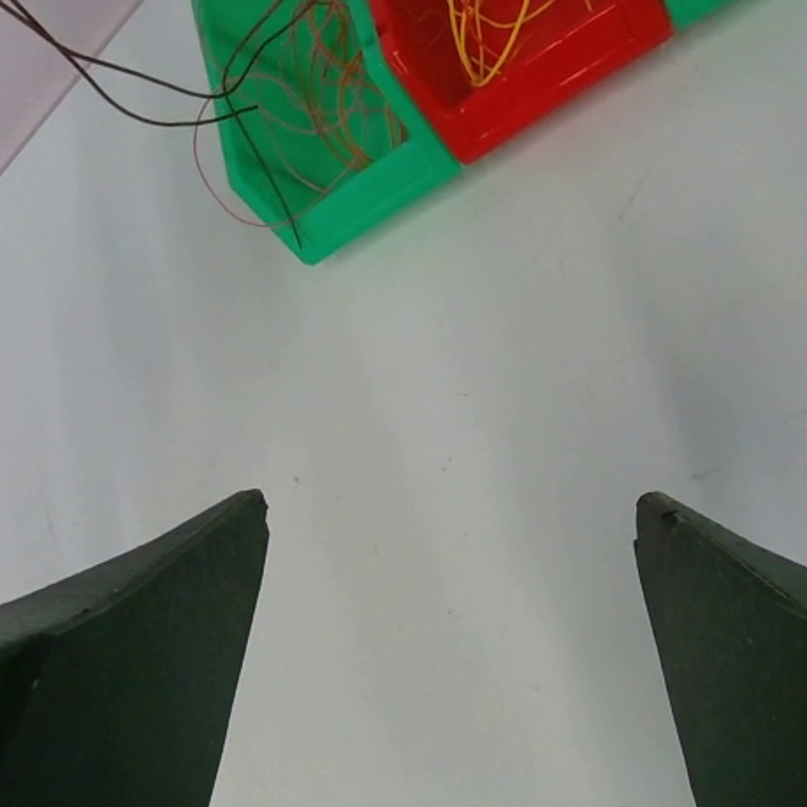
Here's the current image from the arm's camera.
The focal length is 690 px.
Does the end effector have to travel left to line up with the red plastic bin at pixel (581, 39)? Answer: No
